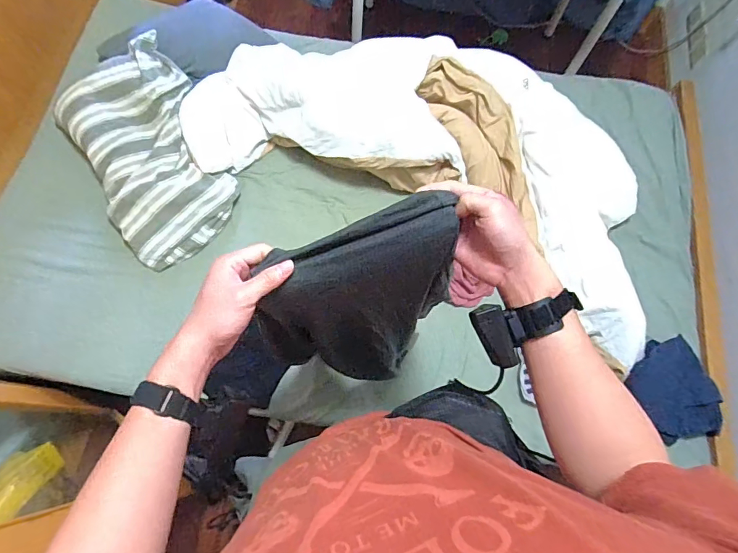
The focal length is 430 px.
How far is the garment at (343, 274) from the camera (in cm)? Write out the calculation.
Edges: (251, 275), (450, 275)
Actual span ≈ 27.9 cm
Span in pixels = 450 − 251 = 199 px
Depth = focal length × actual span / span in pixels = 430 × 27.9 / 199 = 60.3 cm
